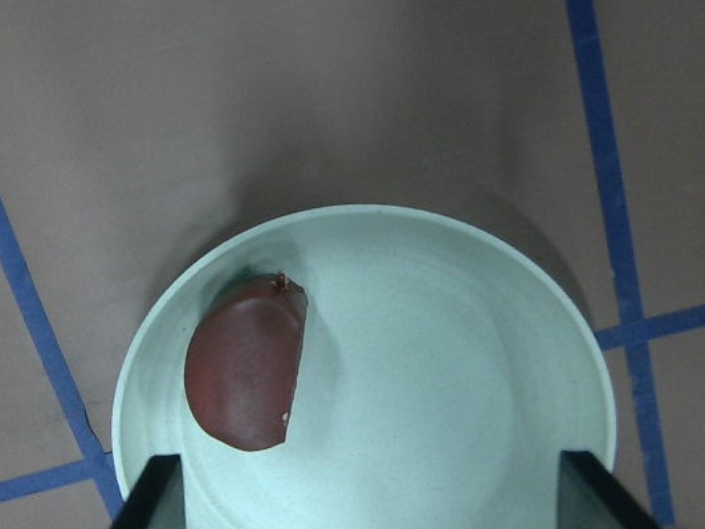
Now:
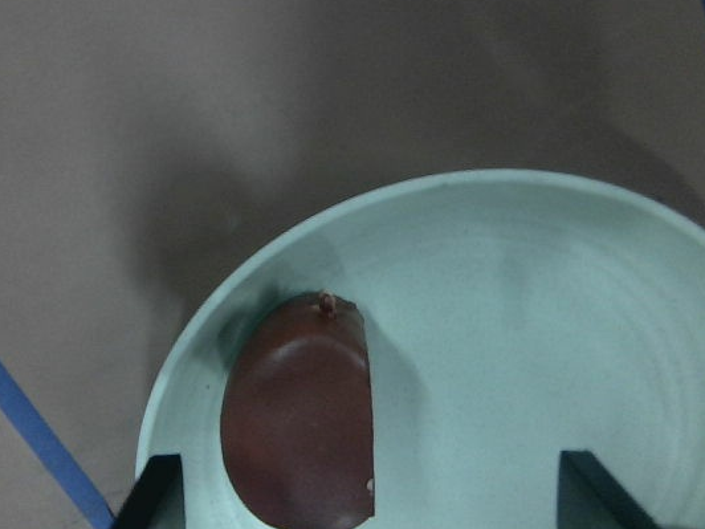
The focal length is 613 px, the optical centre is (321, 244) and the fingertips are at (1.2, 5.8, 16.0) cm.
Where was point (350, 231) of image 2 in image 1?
[309, 234]
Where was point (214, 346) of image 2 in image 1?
[194, 299]
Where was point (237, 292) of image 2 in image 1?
[218, 262]
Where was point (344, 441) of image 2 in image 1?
[272, 380]
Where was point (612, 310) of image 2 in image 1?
[492, 333]
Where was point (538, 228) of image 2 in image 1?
[446, 260]
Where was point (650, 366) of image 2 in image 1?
[514, 382]
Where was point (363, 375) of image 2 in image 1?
[296, 334]
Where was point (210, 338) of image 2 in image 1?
[192, 292]
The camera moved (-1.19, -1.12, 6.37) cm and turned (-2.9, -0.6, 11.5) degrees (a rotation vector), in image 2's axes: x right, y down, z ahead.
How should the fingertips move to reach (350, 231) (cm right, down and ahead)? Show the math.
Match in image 1: (309, 234)
Lens distortion: small
With the camera's turn undone = (309, 234) rotated by (2.9, 0.6, -11.5) degrees = (310, 205)
Shift in x = 310 - 350 = -40 px
Pixels from centre = 310 - 321 = -11 px
Depth = (focal length * move right - pixels from centre * move ahead) / shift = (613 * (-1.19) - (-11) * 6.37) / (-40) = (-729.47 - (-70.07)) / (-40) = -659.4 / (-40) = 16.5 cm
Right of the camera = (x - centre x) * depth / focal length = (350 - 321) * 16.5 / 613 = 0.8 cm
Down from the camera = (y - centre y) * depth / focal length = (231 - 244) * 16.5 / 613 = -0.3 cm
From the fingertips = (right, down, depth) - fingertips = (0.8, -0.3, 16.5) - (1.2, 5.8, 16.0) = (-0.4, -6.1, 0.5) cm
If I closed now, would that point be between the fingertips? no
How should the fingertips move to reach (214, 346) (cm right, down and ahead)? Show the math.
Match in image 1: (194, 299)
Lens distortion: small
With the camera's turn undone = (194, 299) rotated by (2.9, 0.6, -11.5) degrees = (211, 291)
Shift in y = 291 - 346 = -55 px
Pixels from centre = 291 - 244 = 47 px
Depth = (focal length * move down - pixels from centre * move ahead) / shift = (613 * (-1.12) - 47 * 6.37) / (-55) = (-686.56 - 299.39) / (-55) = -985.95 / (-55) = 17.9 cm
Right of the camera = (x - centre x) * depth / focal length = (214 - 321) * 17.9 / 613 = -3.1 cm
Down from the camera = (y - centre y) * depth / focal length = (346 - 244) * 17.9 / 613 = 3.0 cm
From the fingertips = (right, down, depth) - fingertips = (-3.1, 3.0, 17.9) - (1.2, 5.8, 16.0) = (-4.3, -2.8, 1.9) cm
If I closed now, would that point be between the fingertips? no
